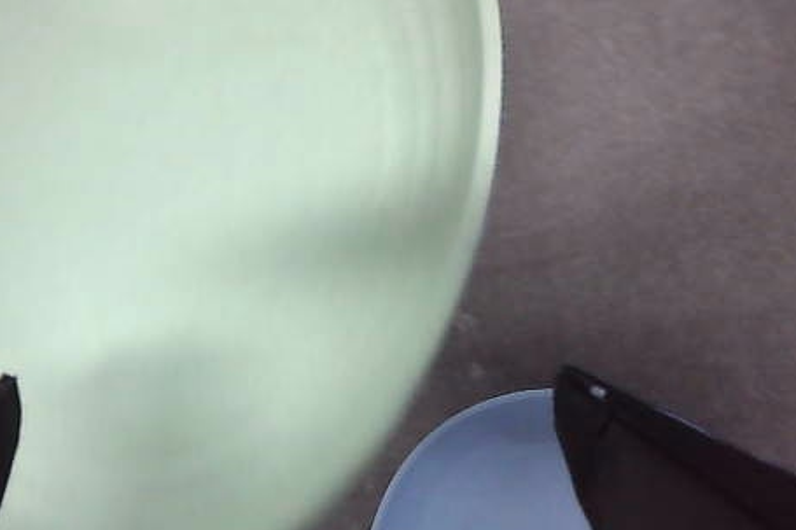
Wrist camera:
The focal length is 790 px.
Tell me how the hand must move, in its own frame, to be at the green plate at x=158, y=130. 3.6 cm to the left, 2.3 cm up and 9.9 cm forward
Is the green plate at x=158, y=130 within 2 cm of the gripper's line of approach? no
